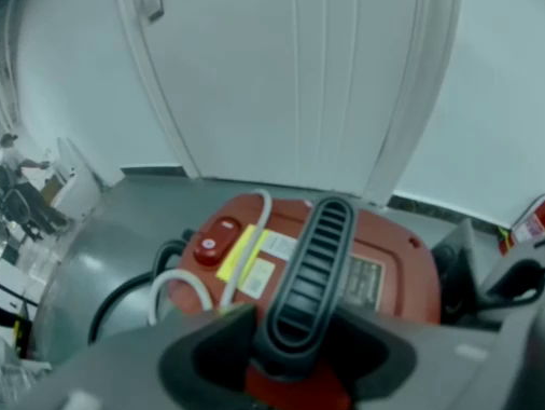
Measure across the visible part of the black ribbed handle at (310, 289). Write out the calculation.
Real size ≈ 3.2 cm
Edge pixels: (282, 278), (338, 300)
Size in pixels = √((338 − 282)² + (300 − 278)²) = 60 px
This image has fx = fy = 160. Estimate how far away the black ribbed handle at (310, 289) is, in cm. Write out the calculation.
Distance from the camera = focal length × real size ÷ size in pixels = 160 × 3.2 ÷ 60 = 8.5 cm
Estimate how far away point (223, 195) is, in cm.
77.9
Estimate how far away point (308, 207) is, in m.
0.17
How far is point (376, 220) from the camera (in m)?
0.15
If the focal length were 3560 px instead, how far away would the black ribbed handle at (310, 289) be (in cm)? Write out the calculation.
Distance from the camera = focal length × real size ÷ size in pixels = 3560 × 3.2 ÷ 60 = 189.9 cm
